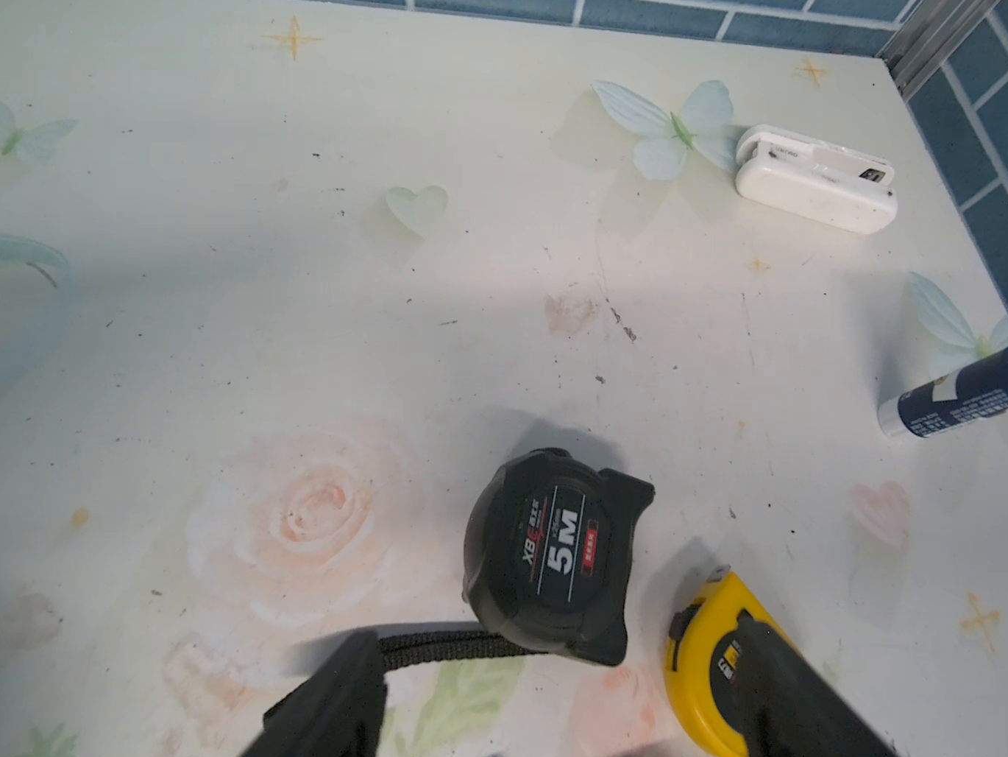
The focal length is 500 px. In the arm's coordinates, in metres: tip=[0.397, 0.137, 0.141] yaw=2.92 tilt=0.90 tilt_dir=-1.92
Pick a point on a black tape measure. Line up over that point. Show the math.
Black tape measure: pixel (552, 555)
Where the gripper would land: (509, 628)
Offset right in the picture ≈ 0.015 m
Offset up in the picture ≈ 0.023 m
Picture right, in the arm's axes = (cos(yaw), sin(yaw)) = (cos(2.92), sin(2.92)) = (-0.976, 0.220)
Picture up, in the arm's axes = (-sin(yaw), cos(yaw)) = (-0.220, -0.976)
Move = offset right × picture right + offset up × picture up = 0.015 × (-0.976, 0.220) + 0.023 × (-0.220, -0.976) = (-0.020, -0.019) m
Goal = tip + move = (0.397, 0.137) + (-0.020, -0.019) = (0.377, 0.118) m
Distance to move = √((-0.020)² + (-0.019)²) = 0.028 m
Already lined up (within 0.02 m)? 0.028 ≥ 0.02, so no
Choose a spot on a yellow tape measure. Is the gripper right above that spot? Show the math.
Yellow tape measure: pixel (700, 677)
Where the gripper would land: (509, 628)
Offset right in the picture ≈ 0.077 m
Offset up in the picture ≈ -0.016 m
Picture right, in the arm's axes = (cos(yaw), sin(yaw)) = (cos(2.92), sin(2.92)) = (-0.976, 0.220)
Picture up, in the arm's axes = (-sin(yaw), cos(yaw)) = (-0.220, -0.976)
Move = offset right × picture right + offset up × picture up = 0.077 × (-0.976, 0.220) + (-0.016) × (-0.220, -0.976) = (-0.072, 0.033) m
Goal = tip + move = (0.397, 0.137) + (-0.072, 0.033) = (0.325, 0.170) m
Distance to move = √((-0.072)² + 0.033²) = 0.079 m
Lined up (within 0.02 m)? 0.079 ≥ 0.02, so no
